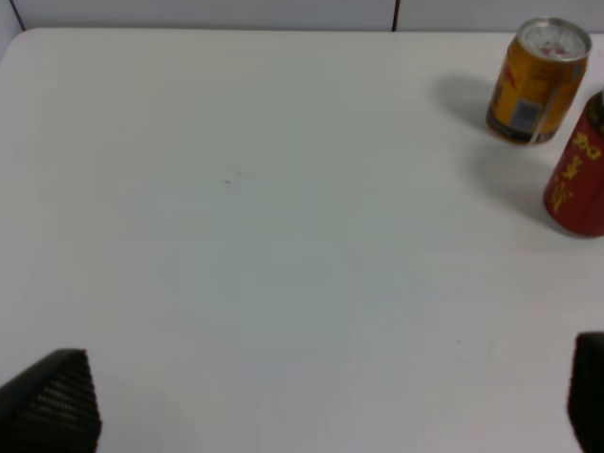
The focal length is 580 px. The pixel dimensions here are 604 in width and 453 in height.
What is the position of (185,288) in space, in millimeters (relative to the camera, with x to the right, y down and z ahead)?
(-79, 42, 396)

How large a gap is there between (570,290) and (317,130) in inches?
9.32

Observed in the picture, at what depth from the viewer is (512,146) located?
502 mm

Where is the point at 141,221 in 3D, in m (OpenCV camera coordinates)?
(-0.119, -0.004, 0.433)

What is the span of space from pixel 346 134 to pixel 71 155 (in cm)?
23.0

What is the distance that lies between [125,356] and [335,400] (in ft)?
0.433

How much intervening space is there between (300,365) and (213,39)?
14.61 inches

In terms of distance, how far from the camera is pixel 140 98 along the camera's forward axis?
1.730 ft

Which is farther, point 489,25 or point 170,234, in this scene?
point 489,25

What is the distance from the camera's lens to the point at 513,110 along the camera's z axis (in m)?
0.482

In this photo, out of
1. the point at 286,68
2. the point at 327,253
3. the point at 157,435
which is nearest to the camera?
the point at 157,435

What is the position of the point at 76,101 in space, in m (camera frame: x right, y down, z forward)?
(-0.201, -0.111, 0.521)

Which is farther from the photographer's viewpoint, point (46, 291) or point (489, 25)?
point (489, 25)

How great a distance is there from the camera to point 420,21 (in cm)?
60.6

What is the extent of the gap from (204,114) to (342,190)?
0.150 meters

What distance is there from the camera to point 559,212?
43.6 centimetres

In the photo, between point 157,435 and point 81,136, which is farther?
point 81,136

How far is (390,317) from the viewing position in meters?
0.386

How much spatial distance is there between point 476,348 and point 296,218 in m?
0.157

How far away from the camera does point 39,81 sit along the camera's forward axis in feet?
1.765

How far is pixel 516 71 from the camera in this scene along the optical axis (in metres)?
0.460

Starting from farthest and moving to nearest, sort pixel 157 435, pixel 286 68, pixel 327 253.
pixel 286 68
pixel 327 253
pixel 157 435

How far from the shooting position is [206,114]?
20.34 inches
